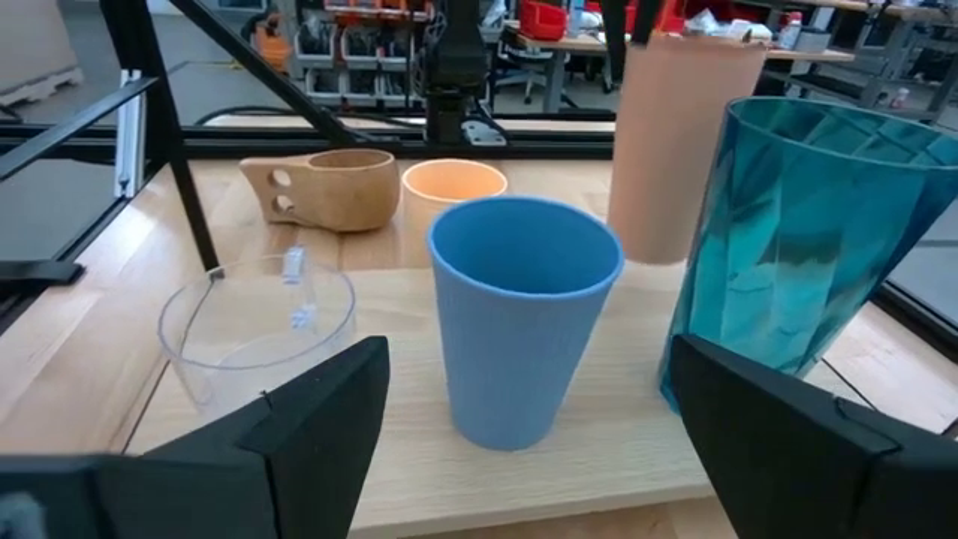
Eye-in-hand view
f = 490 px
Q: If a line-scan sensor read this frame column by column starting from the right edge, which would it capture first, the teal tumbler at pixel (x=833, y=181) or the tan mug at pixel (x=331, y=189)?
A: the teal tumbler
Q: Does reaching the blue cup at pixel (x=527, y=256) with the camera take a longer move than reaching the tan mug?
A: no
Q: Pulling the tan mug to centre it in the picture: is the trailing edge its right or left side?
A: left
Q: Which one, the blue cup or the teal tumbler, is not the rightmost of the two?
A: the blue cup
